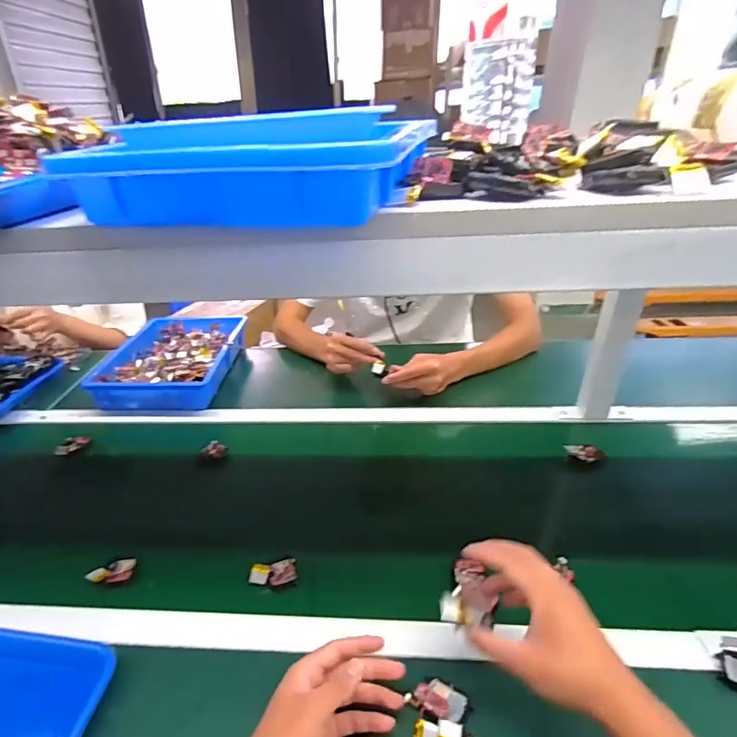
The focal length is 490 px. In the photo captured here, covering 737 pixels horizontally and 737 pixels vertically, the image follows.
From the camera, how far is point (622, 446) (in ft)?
2.913

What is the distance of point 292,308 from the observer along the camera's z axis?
116.6 cm

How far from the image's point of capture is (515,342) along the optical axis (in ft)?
3.438

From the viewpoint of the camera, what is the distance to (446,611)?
429mm

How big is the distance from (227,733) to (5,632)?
0.336 m

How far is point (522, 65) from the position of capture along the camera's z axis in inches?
22.30

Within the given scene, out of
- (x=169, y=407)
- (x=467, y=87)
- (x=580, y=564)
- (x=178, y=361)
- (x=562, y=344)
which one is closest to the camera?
(x=467, y=87)

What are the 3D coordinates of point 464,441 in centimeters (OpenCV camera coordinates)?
(23.2, 18.8, 124.7)

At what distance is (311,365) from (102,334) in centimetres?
50.9

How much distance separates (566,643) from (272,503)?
1.737 ft

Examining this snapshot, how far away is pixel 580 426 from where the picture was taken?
904 mm

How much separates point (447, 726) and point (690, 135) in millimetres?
593

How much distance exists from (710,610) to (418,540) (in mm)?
385

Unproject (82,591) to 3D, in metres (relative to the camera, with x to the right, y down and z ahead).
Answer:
(-0.334, 0.261, 0.518)

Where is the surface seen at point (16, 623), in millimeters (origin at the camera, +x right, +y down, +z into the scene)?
(-478, 347, 588)

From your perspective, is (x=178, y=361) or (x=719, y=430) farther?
(x=178, y=361)

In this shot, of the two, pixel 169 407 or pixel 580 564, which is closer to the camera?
pixel 580 564

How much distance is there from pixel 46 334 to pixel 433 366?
0.861m

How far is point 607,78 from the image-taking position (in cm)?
236.7

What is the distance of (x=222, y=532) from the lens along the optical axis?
76.1 centimetres

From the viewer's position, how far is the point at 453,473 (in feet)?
2.766

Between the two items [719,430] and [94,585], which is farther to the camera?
[719,430]

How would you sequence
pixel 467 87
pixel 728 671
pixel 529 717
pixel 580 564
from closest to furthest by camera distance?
pixel 529 717
pixel 728 671
pixel 467 87
pixel 580 564
